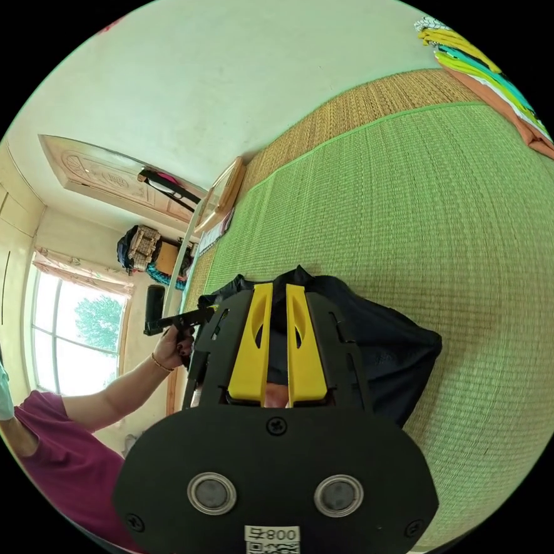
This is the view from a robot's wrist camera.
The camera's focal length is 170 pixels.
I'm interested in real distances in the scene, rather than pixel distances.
point-to-point distance the spot at pixel x=231, y=256–the spot at pixel x=148, y=342 ... 3.059 metres
the spot at pixel x=386, y=197 observed depth ... 0.228 metres
the spot at pixel x=231, y=256-to-spot at pixel x=148, y=342 depth gap ... 1.856 metres
nearest to cam (the spot at pixel x=147, y=231|the spot at pixel x=249, y=248) ... the spot at pixel x=249, y=248
lens-to-spot at pixel x=275, y=203 distance ... 0.470 metres
